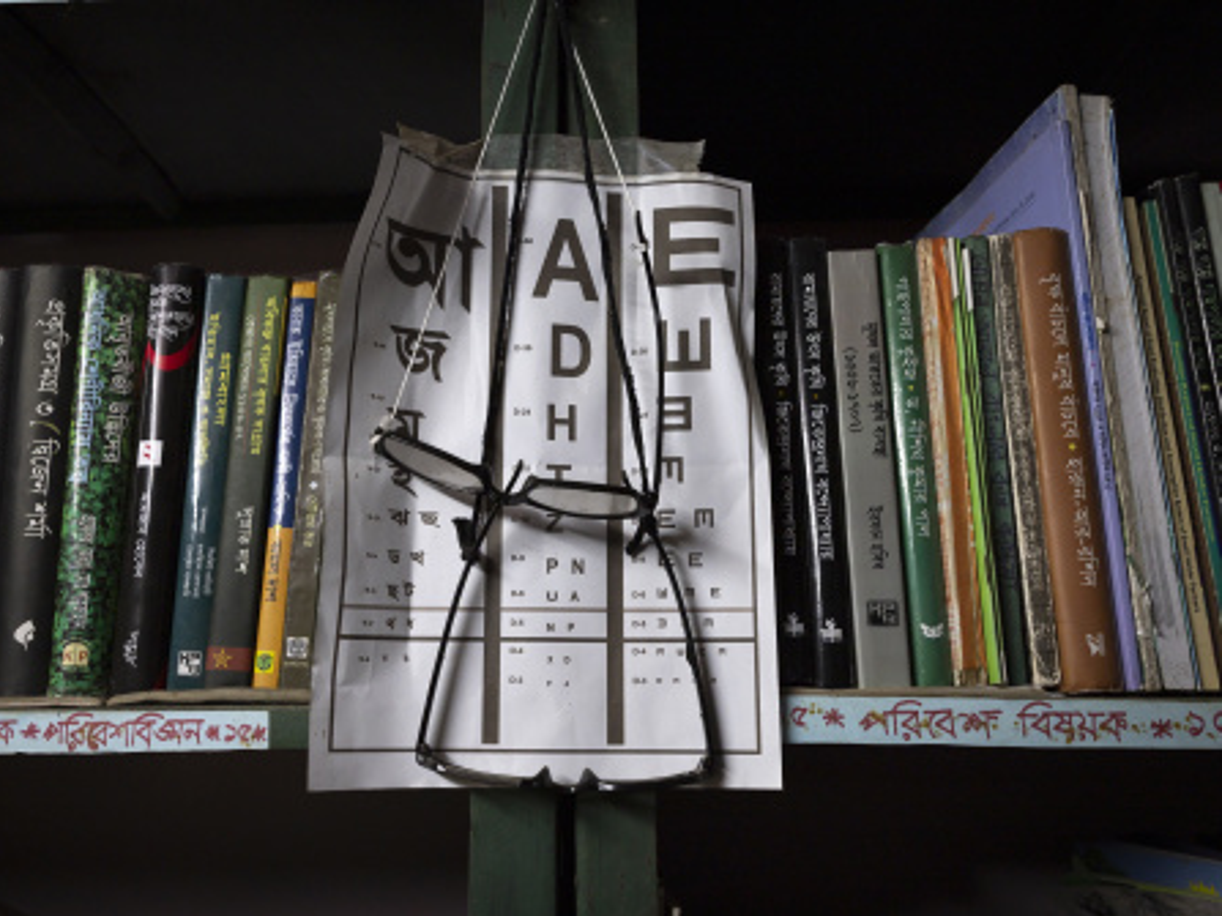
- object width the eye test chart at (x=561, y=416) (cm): 20.2
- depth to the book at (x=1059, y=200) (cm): 52.5
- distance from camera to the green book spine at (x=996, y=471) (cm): 51.3
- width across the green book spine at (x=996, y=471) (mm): 10
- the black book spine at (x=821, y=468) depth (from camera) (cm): 52.0
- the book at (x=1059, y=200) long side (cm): 29.3
